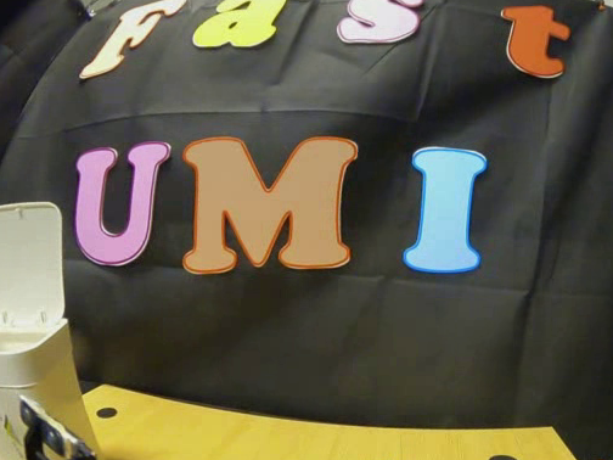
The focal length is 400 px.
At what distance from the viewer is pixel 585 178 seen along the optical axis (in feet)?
2.555

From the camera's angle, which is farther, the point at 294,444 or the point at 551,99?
the point at 551,99

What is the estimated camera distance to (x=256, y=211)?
838 millimetres

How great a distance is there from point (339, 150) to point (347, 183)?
8.2cm

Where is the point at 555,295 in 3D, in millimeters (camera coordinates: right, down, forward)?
(541, 148, 743)

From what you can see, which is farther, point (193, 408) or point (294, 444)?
point (193, 408)

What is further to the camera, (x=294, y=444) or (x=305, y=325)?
(x=305, y=325)

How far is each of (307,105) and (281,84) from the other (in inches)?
3.74

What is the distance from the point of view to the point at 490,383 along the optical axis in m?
0.734

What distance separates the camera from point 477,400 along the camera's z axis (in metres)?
0.735

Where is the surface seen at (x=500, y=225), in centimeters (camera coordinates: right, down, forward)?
(40.6, -2.1, 78.2)

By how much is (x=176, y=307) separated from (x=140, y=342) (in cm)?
15.6

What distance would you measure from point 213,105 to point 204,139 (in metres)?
0.099

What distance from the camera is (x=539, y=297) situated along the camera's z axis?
75.3 cm

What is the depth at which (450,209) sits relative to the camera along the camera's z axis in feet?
2.597

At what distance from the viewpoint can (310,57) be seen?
87.6cm

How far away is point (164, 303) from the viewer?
86.1 centimetres
